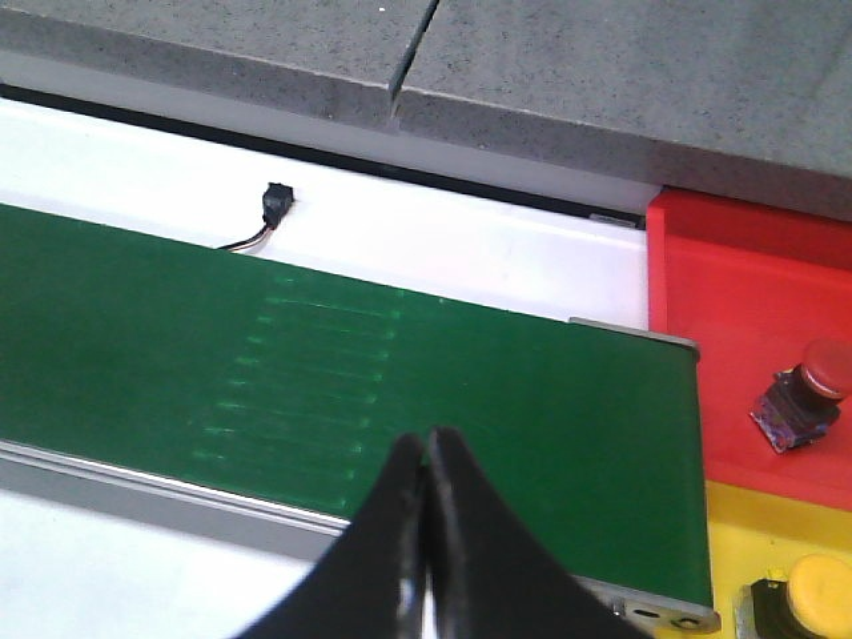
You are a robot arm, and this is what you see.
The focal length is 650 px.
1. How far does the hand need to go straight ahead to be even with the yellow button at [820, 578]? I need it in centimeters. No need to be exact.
14 cm.
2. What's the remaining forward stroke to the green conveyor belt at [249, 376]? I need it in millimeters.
221 mm.
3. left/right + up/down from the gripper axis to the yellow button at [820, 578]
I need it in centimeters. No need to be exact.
18 cm right; 16 cm down.
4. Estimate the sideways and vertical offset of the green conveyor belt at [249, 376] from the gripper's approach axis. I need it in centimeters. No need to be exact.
10 cm left; 9 cm down.
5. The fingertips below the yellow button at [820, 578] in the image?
No.
